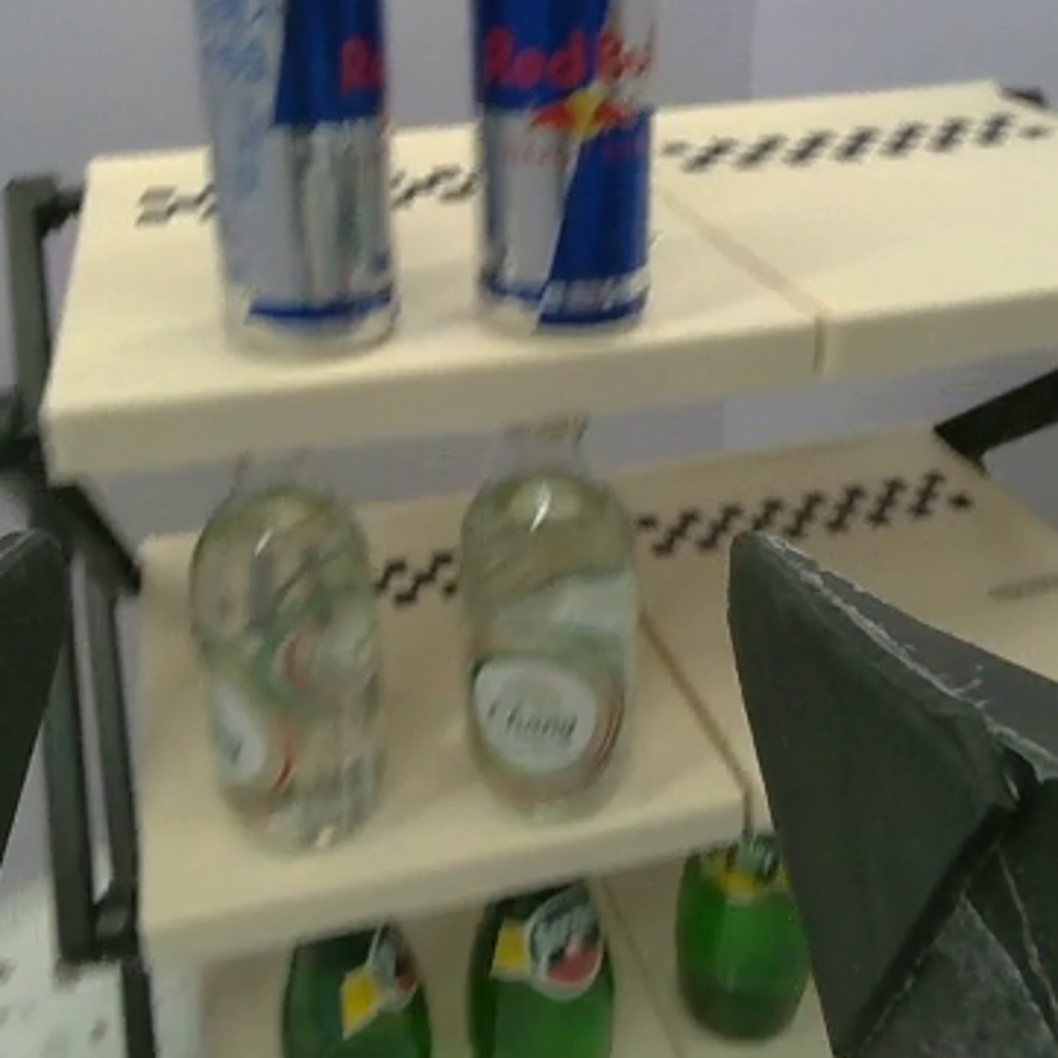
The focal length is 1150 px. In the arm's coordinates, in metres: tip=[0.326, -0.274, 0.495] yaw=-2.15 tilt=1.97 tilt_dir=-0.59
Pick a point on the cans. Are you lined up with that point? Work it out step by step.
Cans: at (291, 98)
Where the gripper would land if lowered vertically: (410, 864)
Error right in the image ~ -0.032 m
Error up in the image ~ 0.175 m
Image right, in the arm's axes = (cos(yaw), sin(yaw)) = (cos(-2.15), sin(-2.15)) = (-0.547, -0.837)
Image up, in the arm's axes = (-sin(yaw), cos(yaw)) = (0.837, -0.547)
Move = error right * image right + error up * image up = -0.032 * (-0.547, -0.837) + 0.175 * (0.837, -0.547) = (0.164, -0.069) m
Target = tip + move = (0.326, -0.274) + (0.164, -0.069) = (0.490, -0.343) m
Length of the move = sqrt(0.164**2 + (-0.069)**2) = 0.178 m
Lined up (within 0.02 m)? 0.178 >= 0.02, so no
